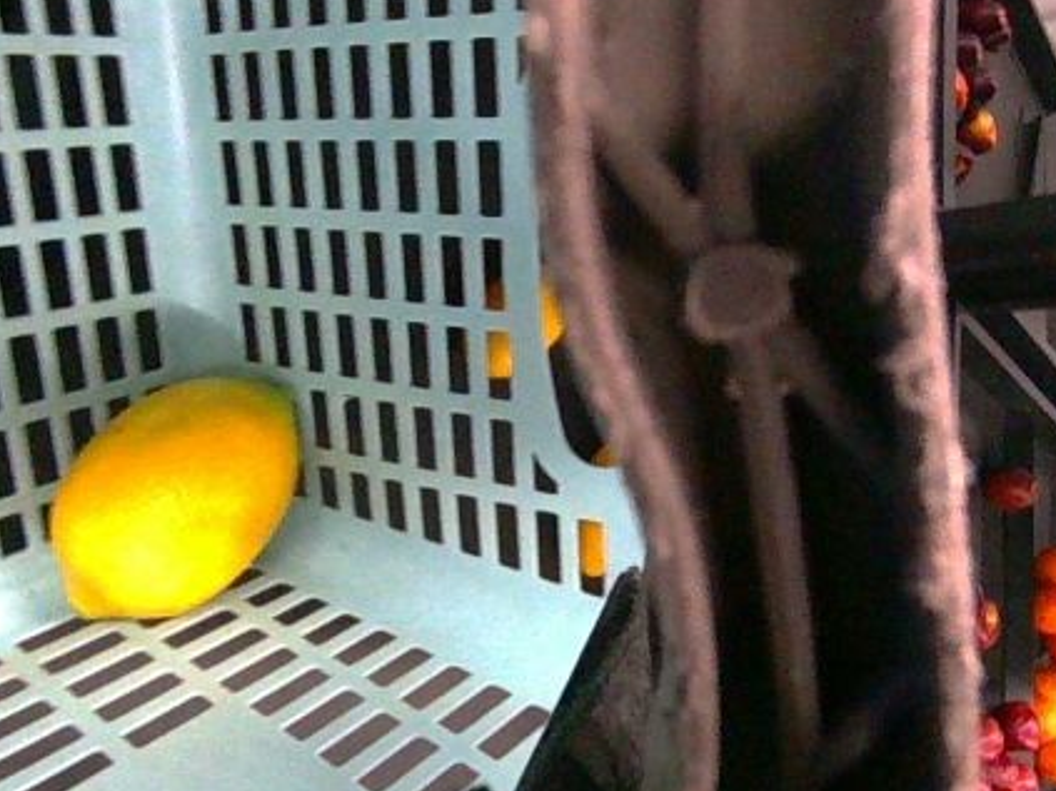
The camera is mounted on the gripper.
How much jaw opening does the lemon require? Reply in plain English.

The width across the lemon works out to 70 millimetres.

Depth of the lemon from the viewer? Reply in plain English.

The camera sees the lemon at a depth of 294 millimetres.

